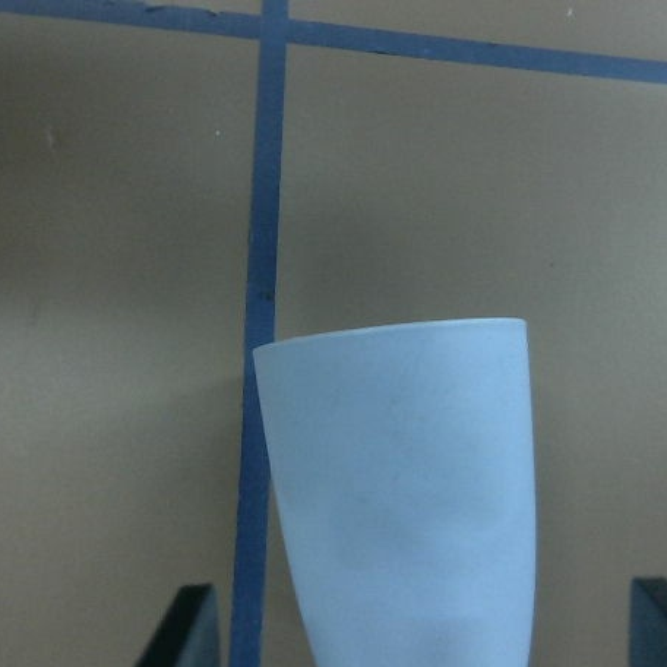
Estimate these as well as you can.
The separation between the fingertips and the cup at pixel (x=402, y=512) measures 2 centimetres.
